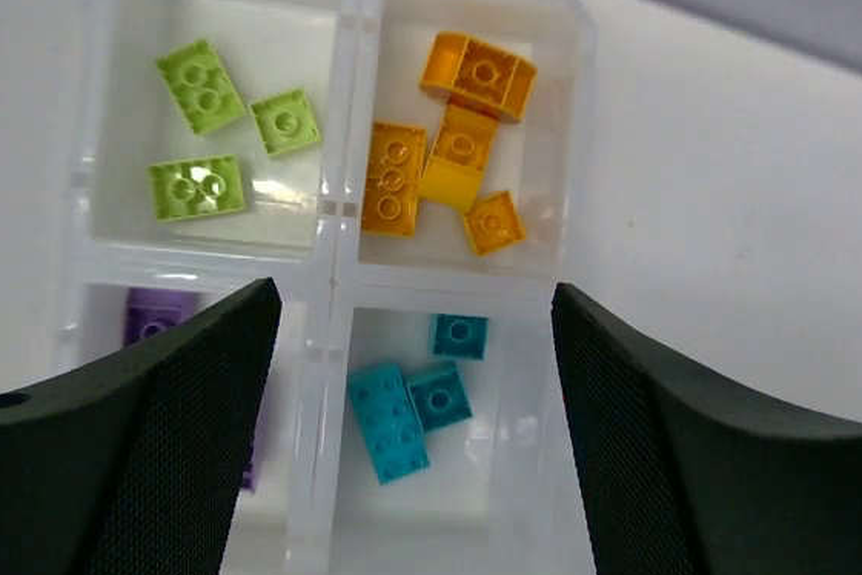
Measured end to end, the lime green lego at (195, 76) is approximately 0.047 metres.
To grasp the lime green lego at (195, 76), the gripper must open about 0.031 metres.
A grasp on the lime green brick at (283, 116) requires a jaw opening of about 0.030 metres.
